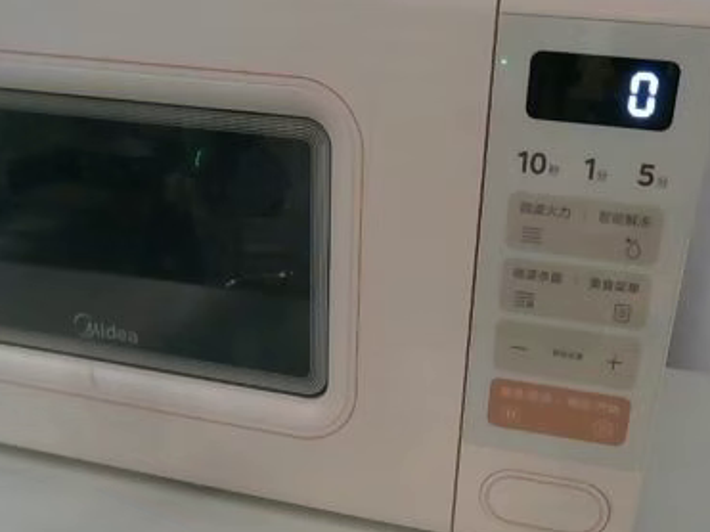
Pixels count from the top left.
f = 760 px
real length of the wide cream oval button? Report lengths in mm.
About 57 millimeters, I think.
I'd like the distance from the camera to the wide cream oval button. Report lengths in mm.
Estimated at 336 millimeters.
